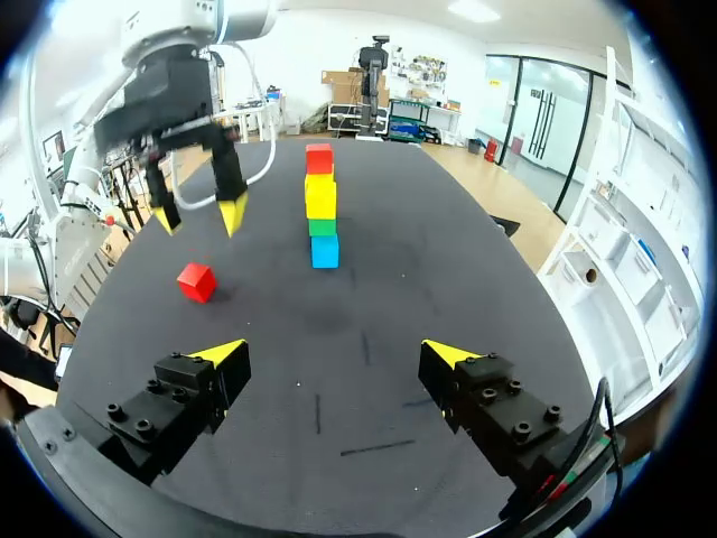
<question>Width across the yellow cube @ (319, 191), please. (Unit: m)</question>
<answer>0.031</answer>
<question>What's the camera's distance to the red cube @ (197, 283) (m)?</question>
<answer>0.209</answer>
